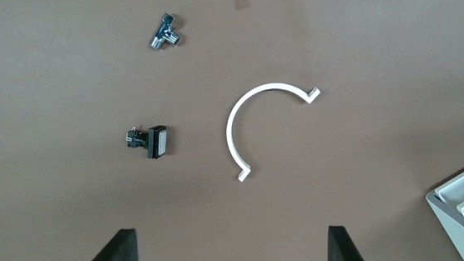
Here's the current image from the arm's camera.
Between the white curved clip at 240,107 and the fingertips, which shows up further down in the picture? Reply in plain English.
The fingertips are further down in the picture.

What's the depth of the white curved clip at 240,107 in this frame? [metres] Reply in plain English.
That's 0.540m.

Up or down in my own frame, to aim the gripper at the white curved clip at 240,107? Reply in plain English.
It's up in the gripper's frame.

